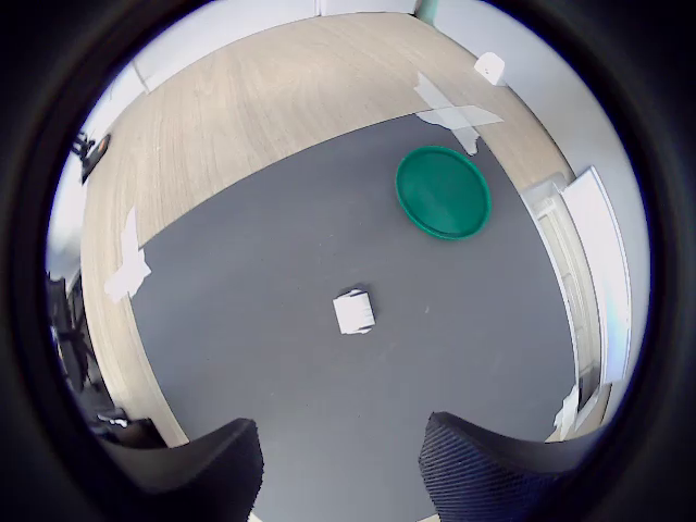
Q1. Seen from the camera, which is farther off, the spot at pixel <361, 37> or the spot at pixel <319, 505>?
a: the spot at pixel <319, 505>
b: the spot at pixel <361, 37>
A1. b

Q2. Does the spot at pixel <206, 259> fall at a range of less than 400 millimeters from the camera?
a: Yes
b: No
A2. a

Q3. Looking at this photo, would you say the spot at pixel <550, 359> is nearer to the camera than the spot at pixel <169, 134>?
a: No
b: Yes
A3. b

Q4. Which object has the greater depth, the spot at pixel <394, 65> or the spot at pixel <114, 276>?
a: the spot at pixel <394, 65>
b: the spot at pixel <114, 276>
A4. a

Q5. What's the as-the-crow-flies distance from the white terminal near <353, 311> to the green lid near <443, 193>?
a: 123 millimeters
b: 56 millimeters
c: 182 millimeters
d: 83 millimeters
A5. a

